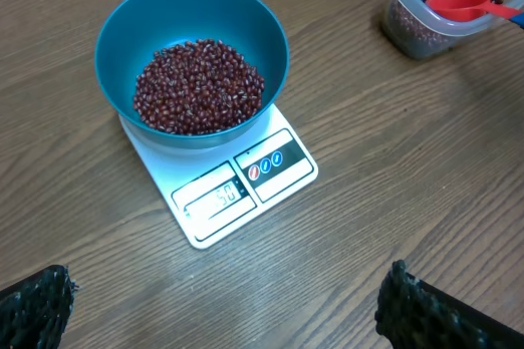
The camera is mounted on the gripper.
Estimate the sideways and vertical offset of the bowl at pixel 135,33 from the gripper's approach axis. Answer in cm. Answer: 9.5 left, 5.2 up
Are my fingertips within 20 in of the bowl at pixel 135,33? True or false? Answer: True
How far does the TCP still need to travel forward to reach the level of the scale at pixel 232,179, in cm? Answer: 22.1
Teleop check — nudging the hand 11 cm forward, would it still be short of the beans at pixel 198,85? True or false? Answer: True
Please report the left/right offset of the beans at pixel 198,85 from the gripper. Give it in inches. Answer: 1.3 left
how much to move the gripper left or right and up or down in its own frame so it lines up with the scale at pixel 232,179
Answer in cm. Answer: 0.1 right, 8.1 down
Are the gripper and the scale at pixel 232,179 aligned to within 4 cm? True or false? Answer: False
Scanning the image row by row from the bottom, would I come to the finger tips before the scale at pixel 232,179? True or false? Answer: True
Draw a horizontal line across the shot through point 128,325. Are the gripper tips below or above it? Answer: Above
